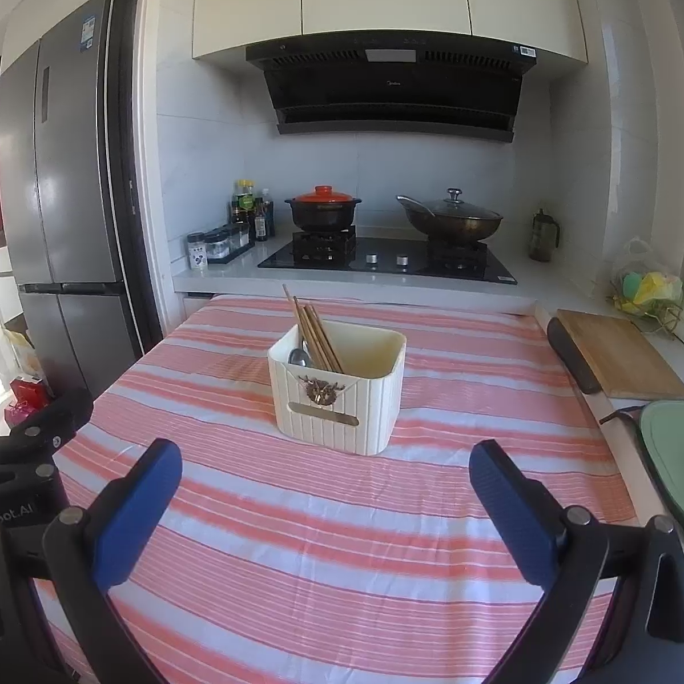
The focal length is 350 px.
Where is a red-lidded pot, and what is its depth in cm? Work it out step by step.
Pixel: (325, 210)
Edges: (291, 208), (354, 208)
Apparent span = 354 - 291 = 63 px
Physical span: about 20.2 cm
Distance from the camera = focal length * physical span / apparent span = 350 * 20.2 / 63 = 112.2 cm
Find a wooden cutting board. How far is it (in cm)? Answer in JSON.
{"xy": [622, 353], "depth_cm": 47.9}
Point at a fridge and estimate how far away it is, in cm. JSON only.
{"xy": [56, 199], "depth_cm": 88.5}
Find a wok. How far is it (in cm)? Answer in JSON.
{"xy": [450, 219], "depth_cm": 89.7}
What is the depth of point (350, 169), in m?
1.26
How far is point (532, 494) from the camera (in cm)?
8.0
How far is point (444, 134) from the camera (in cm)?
111.2
